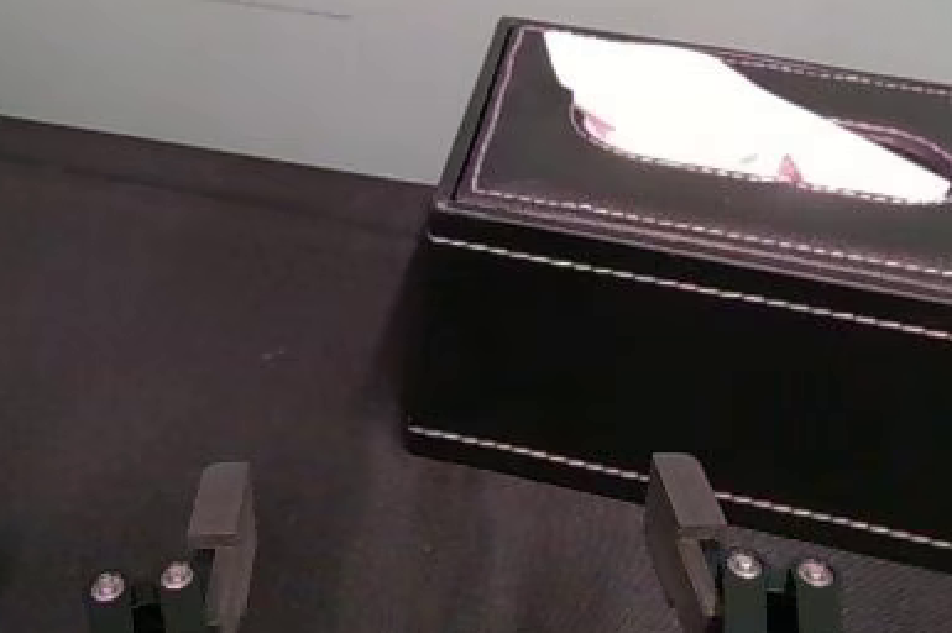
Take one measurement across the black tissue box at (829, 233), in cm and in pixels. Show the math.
True span: about 15.0 cm
Opposite edges: (776, 531), (859, 73)
Span in the image = sqrt((859 - 776)^2 + (531 - 73)^2) = 465 px
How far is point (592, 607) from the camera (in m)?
0.265
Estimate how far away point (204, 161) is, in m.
0.434
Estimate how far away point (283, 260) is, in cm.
38.0
